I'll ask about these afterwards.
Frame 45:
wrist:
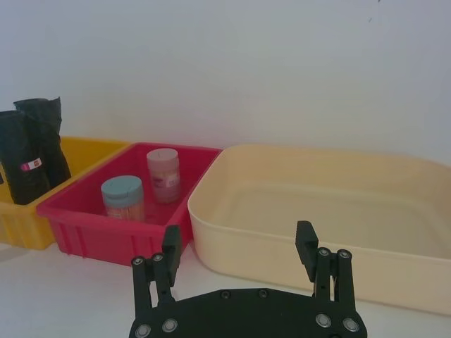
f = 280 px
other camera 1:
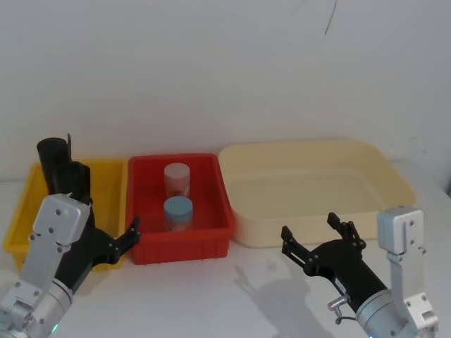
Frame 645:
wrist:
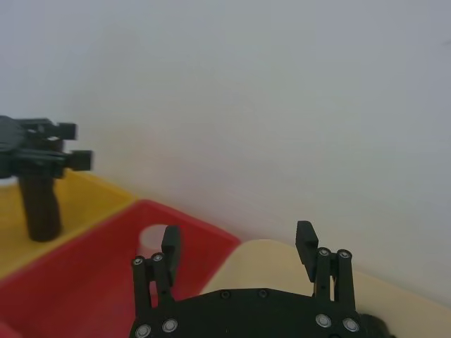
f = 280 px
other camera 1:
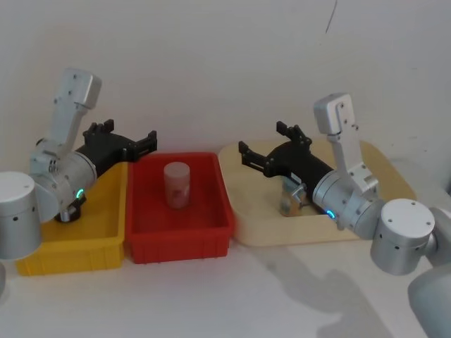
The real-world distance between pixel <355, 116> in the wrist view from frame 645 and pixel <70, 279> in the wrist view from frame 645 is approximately 37.5 cm.
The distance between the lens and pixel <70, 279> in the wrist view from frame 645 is 32.1 cm.
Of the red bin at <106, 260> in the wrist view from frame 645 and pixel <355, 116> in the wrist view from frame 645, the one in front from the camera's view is pixel <355, 116> in the wrist view from frame 645.
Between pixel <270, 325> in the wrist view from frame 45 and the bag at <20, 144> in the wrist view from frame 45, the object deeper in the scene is the bag at <20, 144> in the wrist view from frame 45.
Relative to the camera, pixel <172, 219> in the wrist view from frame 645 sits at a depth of 39.9 cm.
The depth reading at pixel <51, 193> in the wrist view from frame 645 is 33.6 cm.
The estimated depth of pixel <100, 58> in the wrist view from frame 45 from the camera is 52.9 cm.
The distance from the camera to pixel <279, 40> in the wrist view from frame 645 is 31.8 cm.
